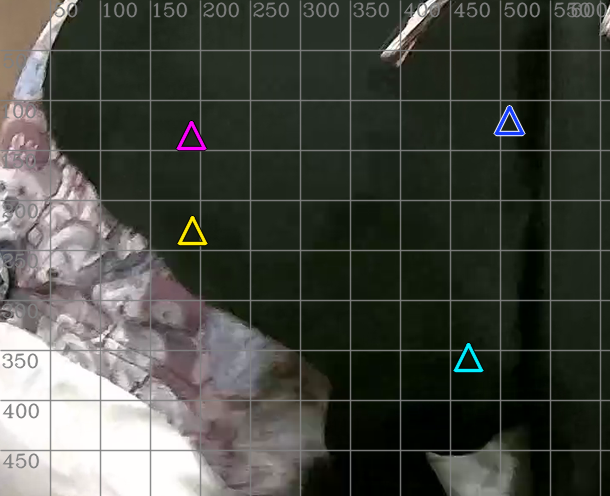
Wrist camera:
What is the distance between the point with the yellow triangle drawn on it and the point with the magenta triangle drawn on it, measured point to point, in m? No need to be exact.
About 0.04m
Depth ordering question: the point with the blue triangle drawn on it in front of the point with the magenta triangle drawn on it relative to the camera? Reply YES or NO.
YES
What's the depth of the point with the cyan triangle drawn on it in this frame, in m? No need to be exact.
About 0.16m
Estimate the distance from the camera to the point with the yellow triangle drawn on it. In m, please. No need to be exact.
About 0.22m
